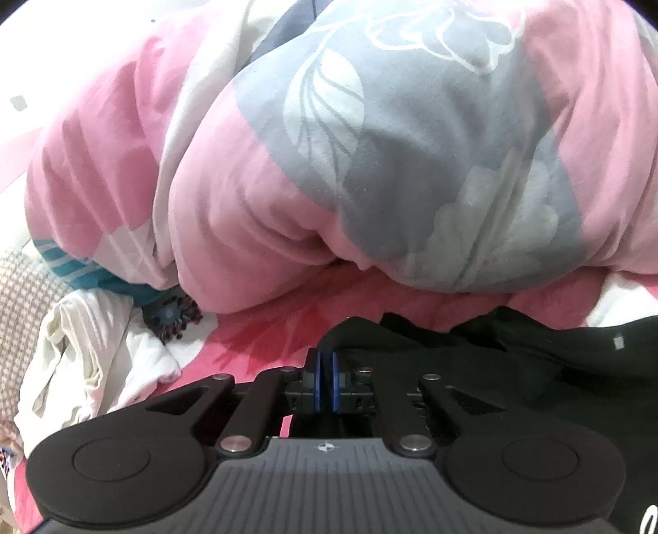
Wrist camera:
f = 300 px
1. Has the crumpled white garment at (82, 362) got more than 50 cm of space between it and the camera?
no
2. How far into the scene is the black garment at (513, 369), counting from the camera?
16.7 cm from the camera.
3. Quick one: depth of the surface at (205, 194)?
Looks like 16.6 cm.
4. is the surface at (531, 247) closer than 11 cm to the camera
no
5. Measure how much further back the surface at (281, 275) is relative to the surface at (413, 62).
I'd say 14.3 cm.
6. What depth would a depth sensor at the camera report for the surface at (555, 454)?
The surface at (555, 454) sits about 4.2 cm away.
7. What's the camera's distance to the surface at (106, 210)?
It's 20.8 cm away.
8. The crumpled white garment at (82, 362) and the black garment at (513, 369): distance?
36.8 cm
